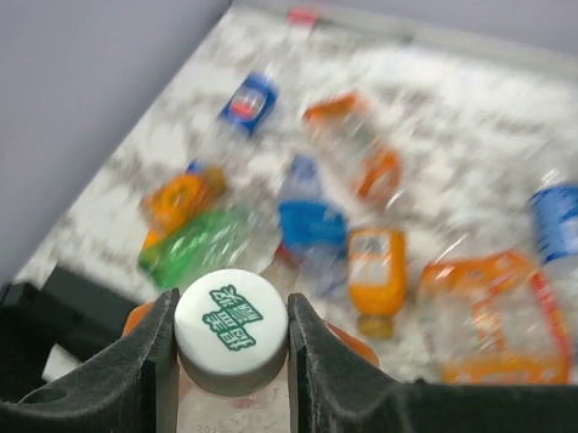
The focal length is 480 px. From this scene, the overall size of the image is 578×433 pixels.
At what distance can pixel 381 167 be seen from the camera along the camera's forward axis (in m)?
0.547

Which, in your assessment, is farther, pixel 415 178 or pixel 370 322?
pixel 415 178

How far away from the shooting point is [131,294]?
638mm

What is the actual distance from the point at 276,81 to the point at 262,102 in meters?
0.082

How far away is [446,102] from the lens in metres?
0.638

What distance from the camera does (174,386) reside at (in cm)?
11.3

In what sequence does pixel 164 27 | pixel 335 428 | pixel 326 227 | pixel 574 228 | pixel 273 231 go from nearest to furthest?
pixel 335 428 < pixel 574 228 < pixel 326 227 < pixel 273 231 < pixel 164 27

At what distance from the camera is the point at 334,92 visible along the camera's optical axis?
27.57 inches

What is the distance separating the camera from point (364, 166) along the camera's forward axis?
0.575m

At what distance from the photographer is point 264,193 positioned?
65.3 centimetres

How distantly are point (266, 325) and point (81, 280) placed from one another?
594mm

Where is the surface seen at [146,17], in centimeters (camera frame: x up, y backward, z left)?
(32.9, -78.8, 23.6)

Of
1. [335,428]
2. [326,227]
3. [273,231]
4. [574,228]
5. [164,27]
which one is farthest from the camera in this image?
[164,27]

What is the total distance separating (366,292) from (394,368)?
0.290ft

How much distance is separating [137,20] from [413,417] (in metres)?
0.850

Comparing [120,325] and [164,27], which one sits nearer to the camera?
[120,325]

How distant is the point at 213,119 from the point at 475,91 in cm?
37.6

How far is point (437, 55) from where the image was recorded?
2.230ft

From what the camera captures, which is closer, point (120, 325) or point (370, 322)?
point (370, 322)

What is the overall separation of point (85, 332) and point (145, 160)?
498 millimetres

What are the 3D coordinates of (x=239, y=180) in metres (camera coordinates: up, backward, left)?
(0.051, -0.675, 0.070)

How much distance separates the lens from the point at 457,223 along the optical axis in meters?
0.554

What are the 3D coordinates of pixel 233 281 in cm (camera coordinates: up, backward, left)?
(-1.8, -13.1, 1.5)
